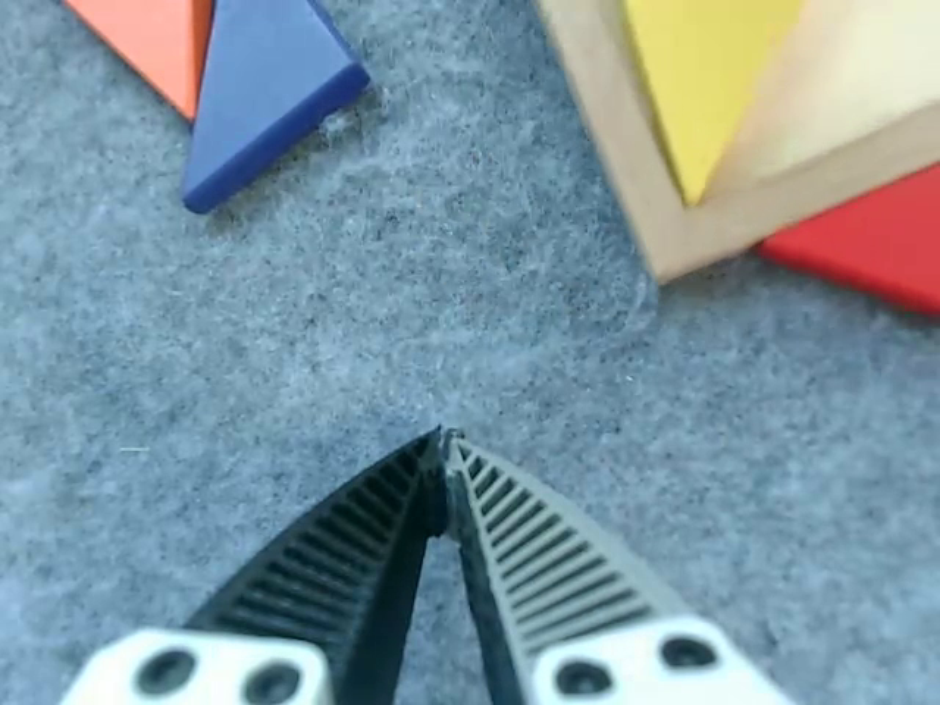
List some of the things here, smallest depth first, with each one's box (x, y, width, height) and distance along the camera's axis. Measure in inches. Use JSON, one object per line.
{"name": "red block", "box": [759, 164, 181, 152], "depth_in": 4.4}
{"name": "yellow triangle block", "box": [623, 0, 180, 204], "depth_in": 4.7}
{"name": "wooden tray", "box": [538, 0, 402, 282], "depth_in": 4.7}
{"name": "blue triangle block", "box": [182, 0, 187, 213], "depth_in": 5.3}
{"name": "orange block", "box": [66, 0, 147, 120], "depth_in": 5.4}

